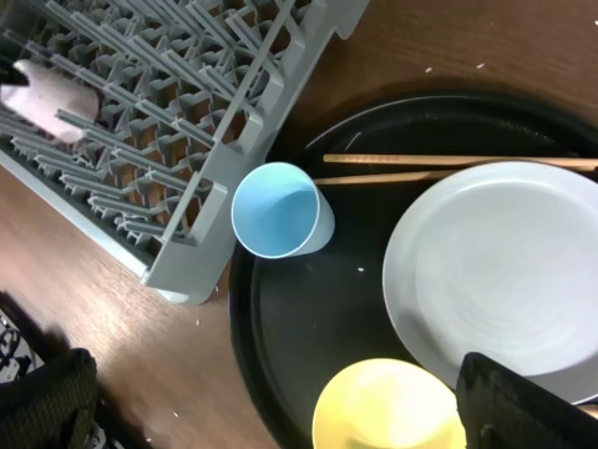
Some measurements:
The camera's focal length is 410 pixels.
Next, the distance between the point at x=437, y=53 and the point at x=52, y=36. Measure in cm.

51.7

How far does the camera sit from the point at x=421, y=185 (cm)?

37.2

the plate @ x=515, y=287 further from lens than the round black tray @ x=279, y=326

No

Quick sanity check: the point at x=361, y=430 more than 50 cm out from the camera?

No

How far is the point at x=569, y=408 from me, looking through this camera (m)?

0.069

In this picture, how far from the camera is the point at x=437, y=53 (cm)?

38.9

